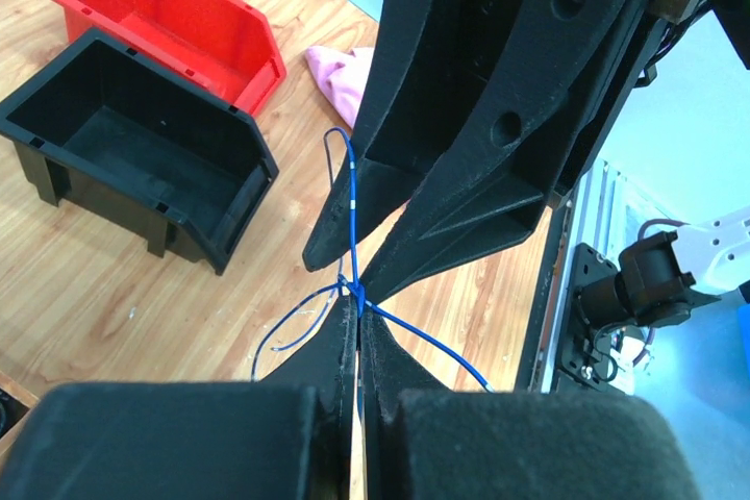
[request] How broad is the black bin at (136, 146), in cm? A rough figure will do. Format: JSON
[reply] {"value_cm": 13}
